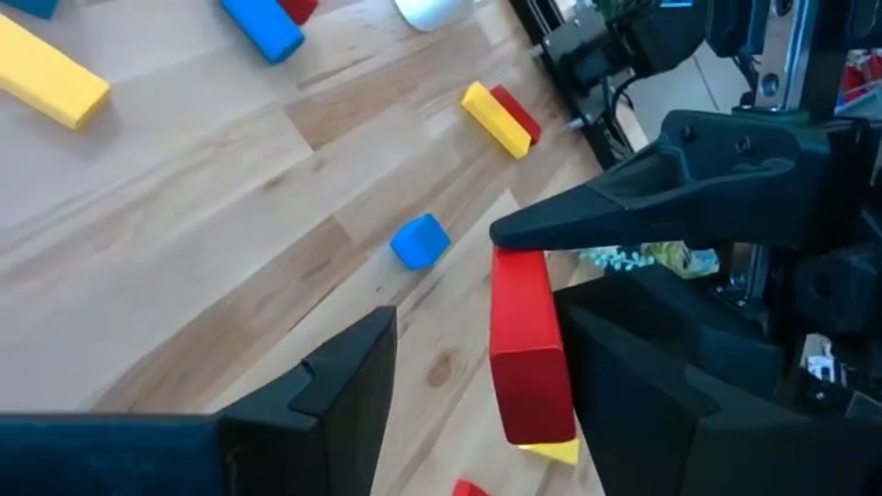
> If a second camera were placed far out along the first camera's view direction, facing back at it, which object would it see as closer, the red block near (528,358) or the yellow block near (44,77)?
the yellow block
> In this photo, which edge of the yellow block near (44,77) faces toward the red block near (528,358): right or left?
right
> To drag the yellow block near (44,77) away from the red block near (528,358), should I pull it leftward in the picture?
yes
